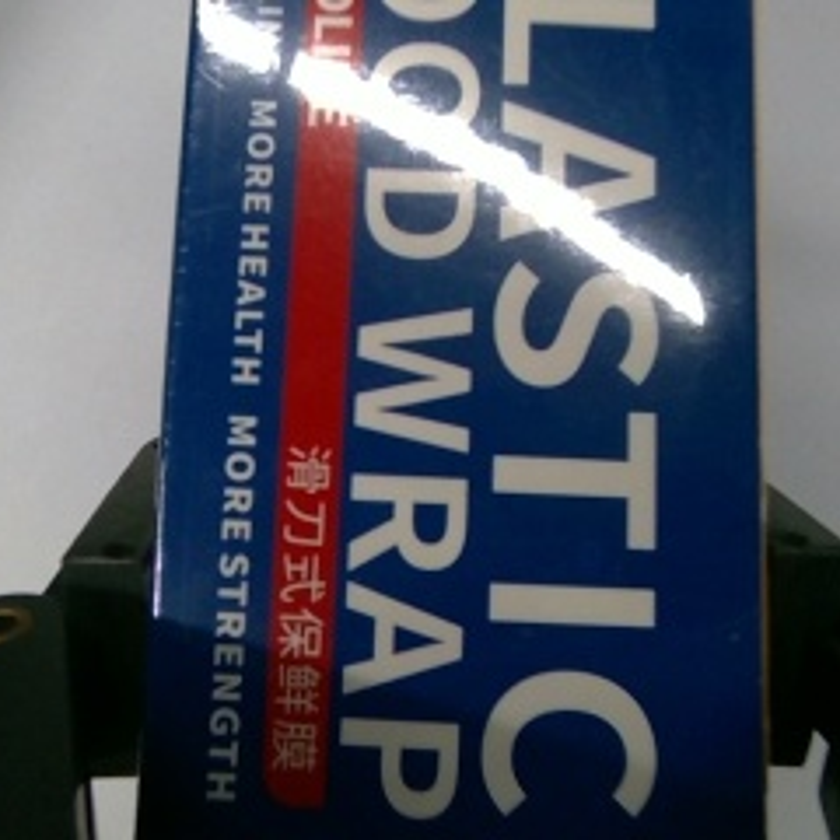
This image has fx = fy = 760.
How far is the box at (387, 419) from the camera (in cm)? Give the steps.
Real size ≈ 4.8 cm
Opposite edges: (166, 419), (757, 419)
Apparent size = 757 - 166 = 591 px
Distance = focal length · real size / apparent size = 760 · 4.8 / 591 = 6.2 cm
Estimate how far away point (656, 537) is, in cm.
6.1
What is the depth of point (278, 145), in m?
0.07
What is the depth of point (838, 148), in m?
0.20
